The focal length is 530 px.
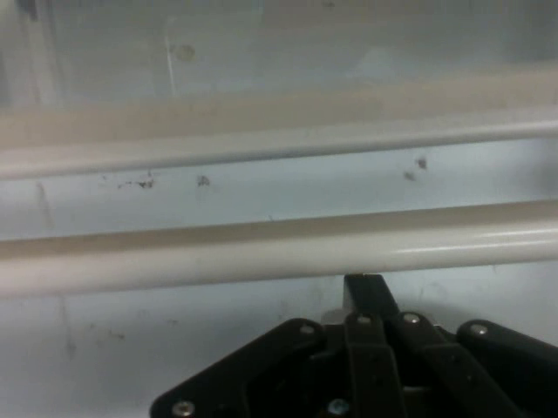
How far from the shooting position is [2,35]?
33.4 cm

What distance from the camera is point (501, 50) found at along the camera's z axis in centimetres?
32.9

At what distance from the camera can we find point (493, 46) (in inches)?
12.95
